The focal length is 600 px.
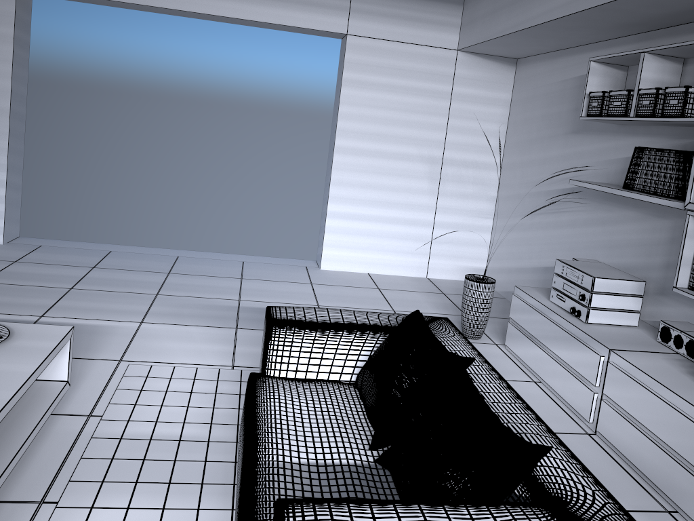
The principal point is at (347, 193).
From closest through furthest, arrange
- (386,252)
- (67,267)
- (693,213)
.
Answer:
(693,213)
(67,267)
(386,252)

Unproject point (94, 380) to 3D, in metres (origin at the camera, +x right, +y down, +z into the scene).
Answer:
(-1.26, 0.93, 2.99)

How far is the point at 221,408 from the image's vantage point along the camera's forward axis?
2850mm

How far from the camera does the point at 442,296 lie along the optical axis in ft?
17.4

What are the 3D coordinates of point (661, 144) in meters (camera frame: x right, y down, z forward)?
(1.89, -0.30, 3.59)

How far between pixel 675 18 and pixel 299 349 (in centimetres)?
279

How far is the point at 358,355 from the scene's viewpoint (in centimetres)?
262

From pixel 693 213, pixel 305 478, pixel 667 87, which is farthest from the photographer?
pixel 667 87

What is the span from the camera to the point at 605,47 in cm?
429

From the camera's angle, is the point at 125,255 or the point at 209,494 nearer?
the point at 209,494

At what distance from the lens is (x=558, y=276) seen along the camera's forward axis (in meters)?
3.71

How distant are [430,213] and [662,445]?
3.42 metres

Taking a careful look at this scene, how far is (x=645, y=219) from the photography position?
145 inches

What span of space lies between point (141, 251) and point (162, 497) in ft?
12.3

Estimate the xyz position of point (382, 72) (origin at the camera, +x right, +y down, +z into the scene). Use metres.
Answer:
(0.33, -1.13, 5.58)

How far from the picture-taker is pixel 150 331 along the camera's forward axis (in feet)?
12.2

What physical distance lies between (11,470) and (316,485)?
1.07 meters

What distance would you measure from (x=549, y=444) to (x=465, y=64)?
14.5ft

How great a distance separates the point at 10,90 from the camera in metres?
5.14

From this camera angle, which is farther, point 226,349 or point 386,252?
point 386,252

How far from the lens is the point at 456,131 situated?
576cm

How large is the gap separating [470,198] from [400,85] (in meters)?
1.31

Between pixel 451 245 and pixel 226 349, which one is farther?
pixel 451 245
